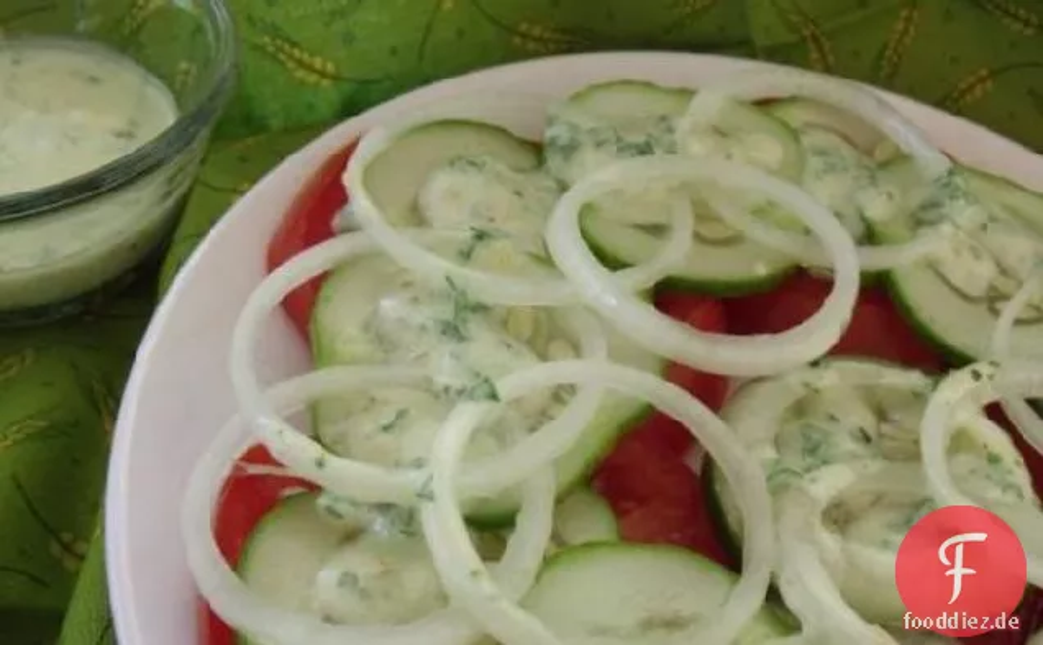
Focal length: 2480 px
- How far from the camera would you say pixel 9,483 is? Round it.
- about 48 cm
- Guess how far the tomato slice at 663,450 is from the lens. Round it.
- about 44 cm
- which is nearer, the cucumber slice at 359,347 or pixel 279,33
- the cucumber slice at 359,347
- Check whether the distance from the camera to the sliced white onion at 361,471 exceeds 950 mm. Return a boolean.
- false
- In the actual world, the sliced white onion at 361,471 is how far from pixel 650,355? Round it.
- about 6 cm
